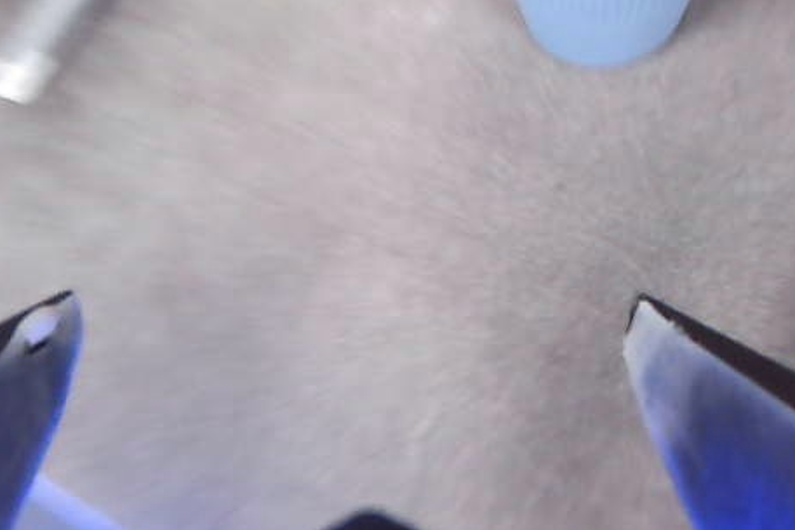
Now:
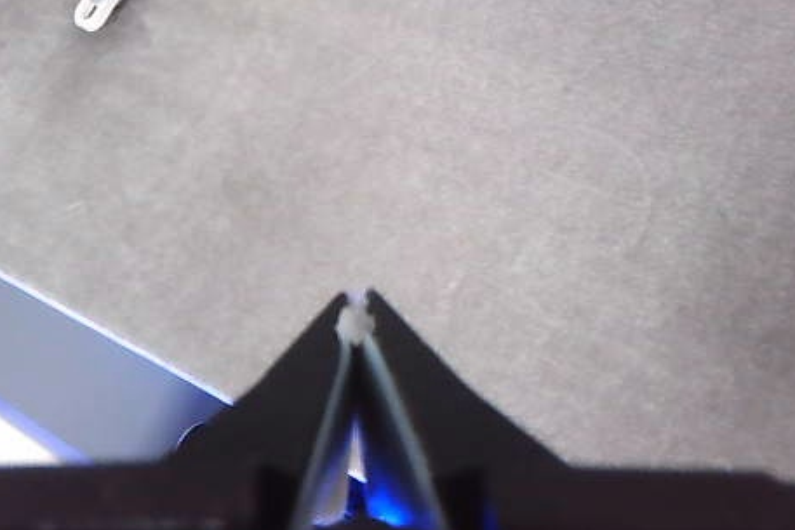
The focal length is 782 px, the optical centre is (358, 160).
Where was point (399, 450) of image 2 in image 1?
on the gripper
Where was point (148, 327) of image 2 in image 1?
[57, 466]
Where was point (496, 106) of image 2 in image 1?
[478, 204]
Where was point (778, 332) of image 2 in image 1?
out of view
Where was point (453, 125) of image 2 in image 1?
[426, 226]
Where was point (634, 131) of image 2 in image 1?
[640, 240]
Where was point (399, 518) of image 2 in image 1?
on the gripper
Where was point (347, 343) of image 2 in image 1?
on the gripper
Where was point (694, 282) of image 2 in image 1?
hidden
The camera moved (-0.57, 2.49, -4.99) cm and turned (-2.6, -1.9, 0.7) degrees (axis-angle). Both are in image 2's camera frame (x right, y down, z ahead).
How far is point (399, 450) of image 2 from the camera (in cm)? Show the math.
Same point in image 1: it moves with the camera, so can't triangulate
Estimated depth ≈ 8.9 cm
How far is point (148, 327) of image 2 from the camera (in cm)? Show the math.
Same point in image 1: (57, 466)
Lens distortion: small
Corrected for the turn = (57, 466) rotated by (2.6, 1.9, -0.7) degrees = (94, 426)
Parallax in y = 426 - 327 = 99 px
Pixels from centre = 426 - 160 = 266 px
Depth = (focal length · move down - pixels from centre · move ahead) / parallax = (782 · 2.49 - 266 · (-4.99)) / 99 = (1947.18 - (-1327.34)) / 99 = 3274.52 / 99 = 33.1 cm
